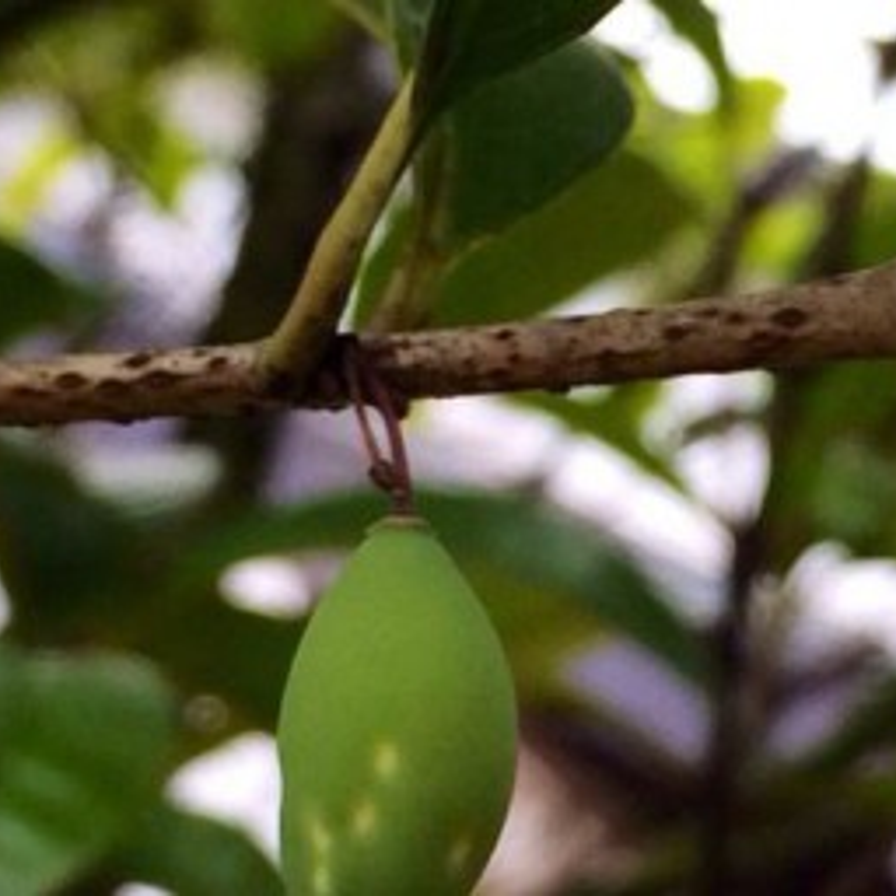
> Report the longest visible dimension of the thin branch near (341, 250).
The estimate for the length of the thin branch near (341, 250) is 2.4 centimeters.
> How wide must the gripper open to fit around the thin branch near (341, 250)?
For the thin branch near (341, 250), the width is 0.3 centimeters.
